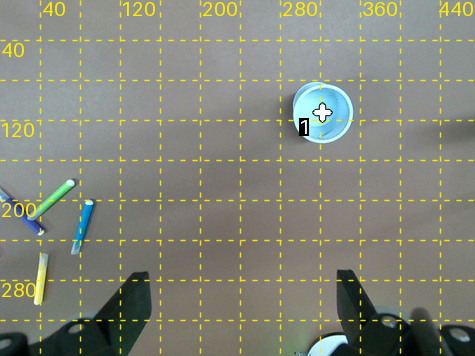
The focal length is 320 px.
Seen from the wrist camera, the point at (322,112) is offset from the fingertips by 4.7 in to the right.
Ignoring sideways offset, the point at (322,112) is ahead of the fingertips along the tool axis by 16.4 in.
